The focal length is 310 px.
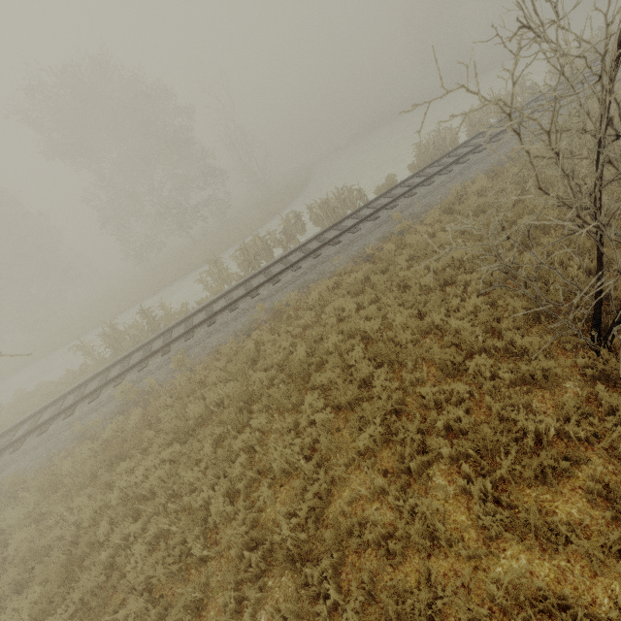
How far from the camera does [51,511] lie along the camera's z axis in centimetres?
832

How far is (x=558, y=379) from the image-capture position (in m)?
4.77

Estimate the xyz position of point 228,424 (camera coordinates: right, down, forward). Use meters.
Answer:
(-1.92, 2.67, 7.28)

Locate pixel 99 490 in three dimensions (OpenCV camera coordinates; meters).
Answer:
(-5.04, 4.30, 7.42)

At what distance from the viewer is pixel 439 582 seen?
3.53 metres

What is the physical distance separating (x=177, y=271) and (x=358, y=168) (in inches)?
753

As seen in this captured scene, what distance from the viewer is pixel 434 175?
13.8m

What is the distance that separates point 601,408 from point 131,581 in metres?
7.90

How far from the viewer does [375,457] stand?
17.7 feet

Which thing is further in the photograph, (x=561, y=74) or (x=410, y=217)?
(x=410, y=217)

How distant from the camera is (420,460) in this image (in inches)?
186

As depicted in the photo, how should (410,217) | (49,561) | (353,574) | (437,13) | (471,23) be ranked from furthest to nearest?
1. (471,23)
2. (437,13)
3. (410,217)
4. (49,561)
5. (353,574)

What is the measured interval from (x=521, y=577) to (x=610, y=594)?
70 cm

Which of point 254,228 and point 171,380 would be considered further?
point 254,228

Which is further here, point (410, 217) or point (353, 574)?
point (410, 217)

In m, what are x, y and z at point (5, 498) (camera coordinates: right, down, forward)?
(-9.31, 5.73, 9.48)

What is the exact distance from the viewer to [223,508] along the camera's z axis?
18.1ft

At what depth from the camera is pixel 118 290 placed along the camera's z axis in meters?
31.6

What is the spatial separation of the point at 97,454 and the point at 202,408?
392 cm

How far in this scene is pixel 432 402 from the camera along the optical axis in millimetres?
5602

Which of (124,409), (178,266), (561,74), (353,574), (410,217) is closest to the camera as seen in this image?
(561,74)

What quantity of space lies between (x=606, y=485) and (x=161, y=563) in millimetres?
6633
